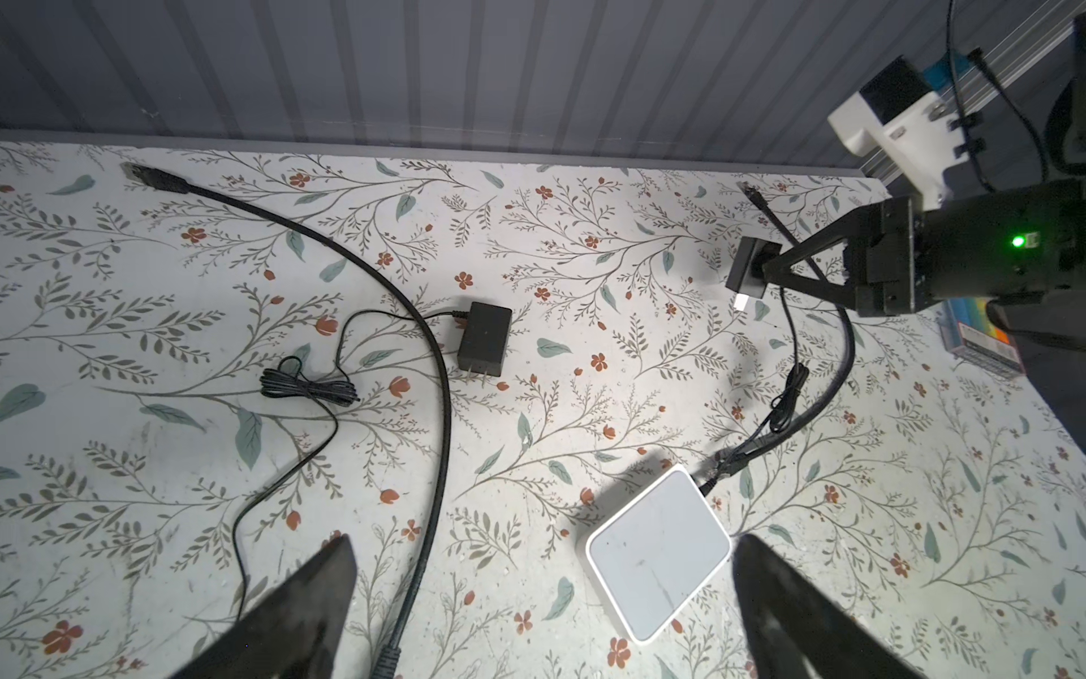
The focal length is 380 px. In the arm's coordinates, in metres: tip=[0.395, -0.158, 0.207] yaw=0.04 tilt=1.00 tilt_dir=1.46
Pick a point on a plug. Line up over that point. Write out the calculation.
Plug: pixel (143, 173)
Going straight down, the gripper lands at: (474, 570)
Offset right in the image: about -0.285 m
Offset up in the image: about 0.259 m
Image right, in the arm's axes = (cos(yaw), sin(yaw)) = (cos(0.04), sin(0.04)) = (0.999, 0.040)
Image up, in the arm's axes = (-sin(yaw), cos(yaw)) = (-0.040, 0.999)
Move = offset right * image right + offset up * image up = -0.285 * (0.999, 0.040) + 0.259 * (-0.040, 0.999) = (-0.295, 0.247) m
Target = tip + move = (0.395, -0.158) + (-0.295, 0.247) = (0.100, 0.089) m
Distance to move = sqrt((-0.295)^2 + 0.247^2) = 0.385 m
Already lined up (within 0.02 m)? 0.385 >= 0.02, so no
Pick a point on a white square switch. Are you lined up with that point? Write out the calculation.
White square switch: pixel (658, 552)
Going straight down, the gripper lands at: (474, 570)
Offset right in the image: about 0.127 m
Offset up in the image: about 0.009 m
Image right, in the arm's axes = (cos(yaw), sin(yaw)) = (cos(0.04), sin(0.04)) = (0.999, 0.040)
Image up, in the arm's axes = (-sin(yaw), cos(yaw)) = (-0.040, 0.999)
Move = offset right * image right + offset up * image up = 0.127 * (0.999, 0.040) + 0.009 * (-0.040, 0.999) = (0.127, 0.014) m
Target = tip + move = (0.395, -0.158) + (0.127, 0.014) = (0.522, -0.144) m
Distance to move = sqrt(0.127^2 + 0.014^2) = 0.128 m
Lined up (within 0.02 m)? 0.128 >= 0.02, so no
